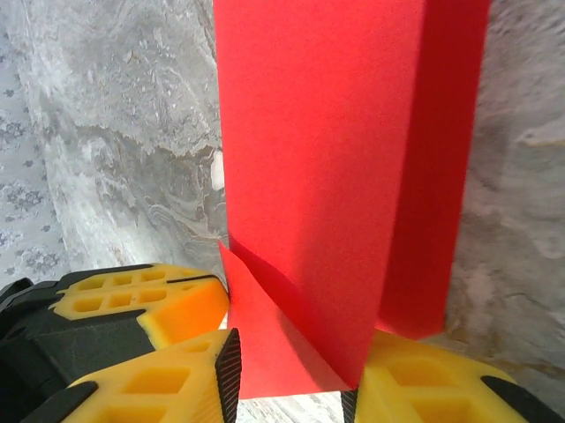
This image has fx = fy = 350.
Which one's nearer, point (78, 348) or point (500, 215)? Tell me briefly.
Should be point (500, 215).
Please compare point (175, 321) and point (502, 324) and say which is nearer to the camera. Tell me briefly.
Point (502, 324) is closest.
Need depth of point (194, 75) from the camera. Tell me briefly.
Depth: 146mm.
Please compute the straight-line distance between point (78, 348) and point (62, 268). Tell me briefly.
~595mm
How far away from the viewer does point (62, 268) sit? Tell me briefly.
Depth: 611mm.
How far is point (456, 59) from me, looking through this camera? Tell me briefly.
I'd say 66mm.
Now find how far point (500, 215) is from point (194, 75). Tell me briefly.
Roughly 126mm in a straight line.
